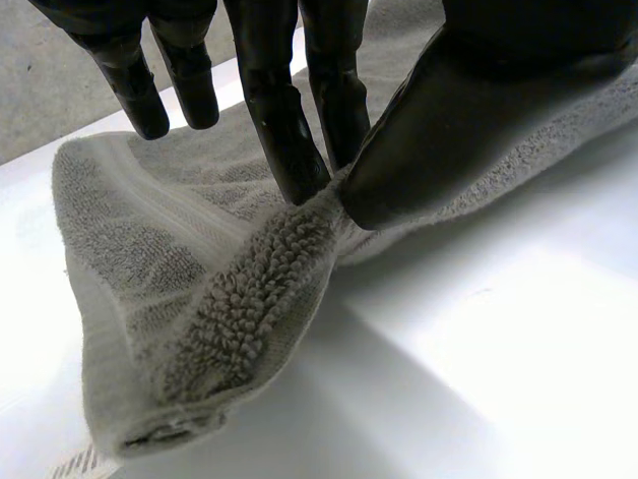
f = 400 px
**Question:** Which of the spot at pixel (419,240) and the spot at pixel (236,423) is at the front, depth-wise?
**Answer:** spot at pixel (236,423)

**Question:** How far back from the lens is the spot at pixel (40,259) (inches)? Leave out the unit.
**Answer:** 12.1

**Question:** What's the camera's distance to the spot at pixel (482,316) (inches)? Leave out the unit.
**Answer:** 6.7

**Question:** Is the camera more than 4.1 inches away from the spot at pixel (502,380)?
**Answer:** Yes

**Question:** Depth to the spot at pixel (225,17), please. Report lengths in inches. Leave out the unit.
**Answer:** 27.5

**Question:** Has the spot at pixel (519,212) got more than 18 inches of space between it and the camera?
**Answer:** No

